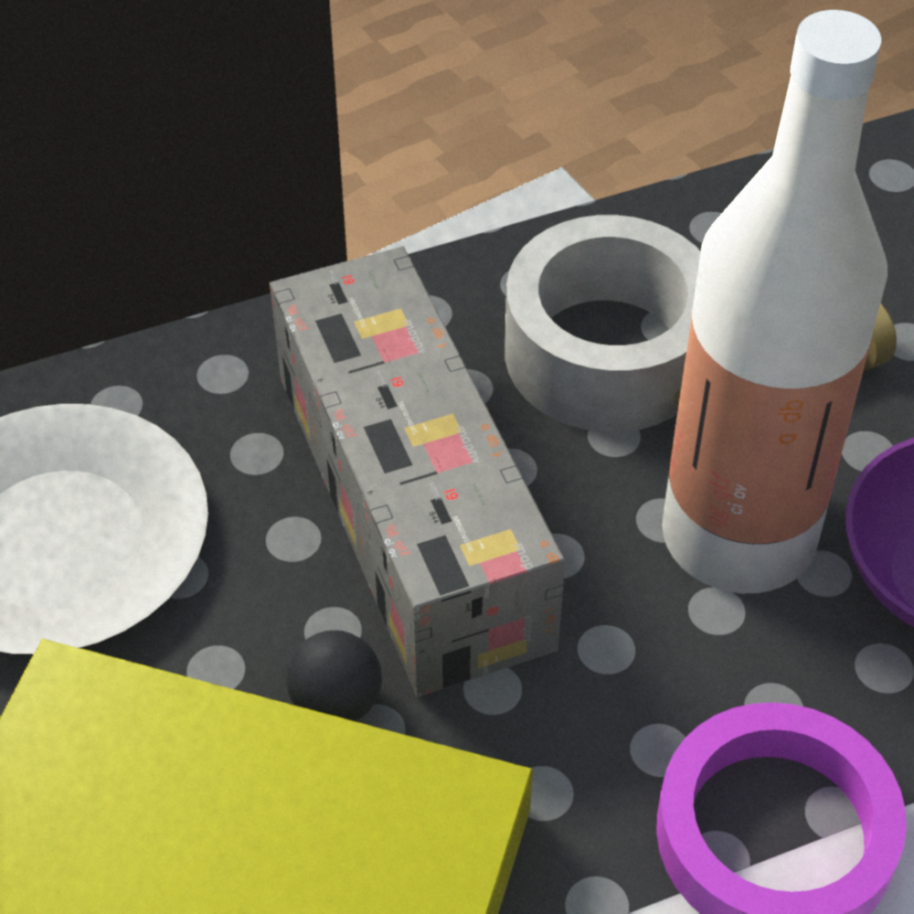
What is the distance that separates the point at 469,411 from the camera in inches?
33.55

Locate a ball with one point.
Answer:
(334,674)

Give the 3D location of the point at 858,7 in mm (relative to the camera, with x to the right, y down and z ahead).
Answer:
(548, -613, 2519)

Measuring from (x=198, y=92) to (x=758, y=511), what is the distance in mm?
609

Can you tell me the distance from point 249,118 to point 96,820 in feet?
2.217

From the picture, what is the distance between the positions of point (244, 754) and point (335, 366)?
0.192 meters

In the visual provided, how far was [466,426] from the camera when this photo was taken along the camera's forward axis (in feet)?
2.778

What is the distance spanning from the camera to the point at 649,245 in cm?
95.6

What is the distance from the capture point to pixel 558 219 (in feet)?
3.399

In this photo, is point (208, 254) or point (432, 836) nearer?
point (432, 836)

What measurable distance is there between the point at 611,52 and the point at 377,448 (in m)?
1.725

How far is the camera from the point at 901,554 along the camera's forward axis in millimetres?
888

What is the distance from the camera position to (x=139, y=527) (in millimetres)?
899

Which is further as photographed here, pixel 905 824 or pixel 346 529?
pixel 346 529

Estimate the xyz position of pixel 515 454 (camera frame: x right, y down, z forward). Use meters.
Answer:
(0.030, -0.001, 0.932)

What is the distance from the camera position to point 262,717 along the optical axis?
0.794 m

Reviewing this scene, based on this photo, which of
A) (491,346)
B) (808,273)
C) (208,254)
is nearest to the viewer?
(808,273)

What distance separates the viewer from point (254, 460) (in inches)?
36.60
